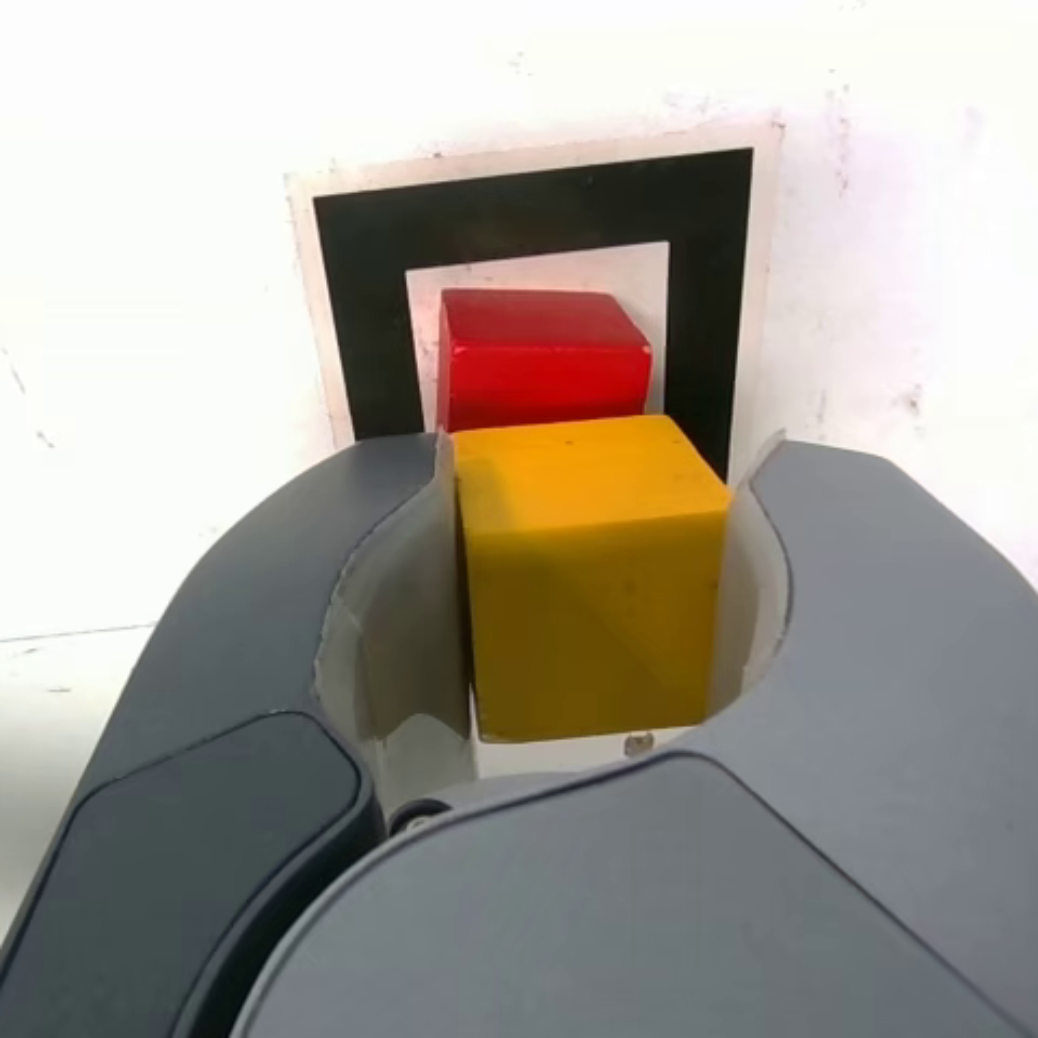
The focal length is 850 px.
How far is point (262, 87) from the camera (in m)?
0.173
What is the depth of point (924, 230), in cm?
19.6
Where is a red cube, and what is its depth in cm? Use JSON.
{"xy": [543, 357], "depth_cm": 16.7}
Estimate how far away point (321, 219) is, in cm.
18.8
